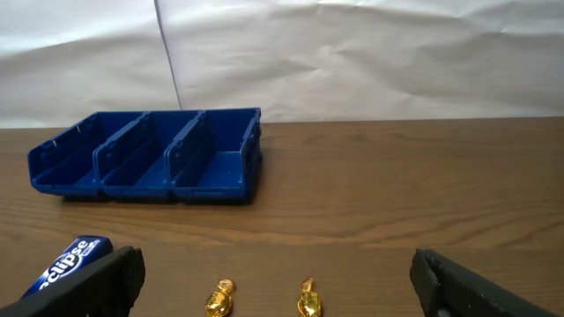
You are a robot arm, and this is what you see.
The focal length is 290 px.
### what side of the blue pack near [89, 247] is the gripper on, horizontally speaking, in this image?
(A) right
(B) left
A

### Okay, so there's the blue pack. Is the blue tray near [152, 154] closer to the camera than that, or farther?
(A) closer
(B) farther
B

### Are the jaws located right of the blue tray near [152, 154] in this frame?
(A) No
(B) Yes
B

### Down or up in the picture: which way must the blue tray near [152, 154] go to end up at the blue pack?
(A) up
(B) down
B

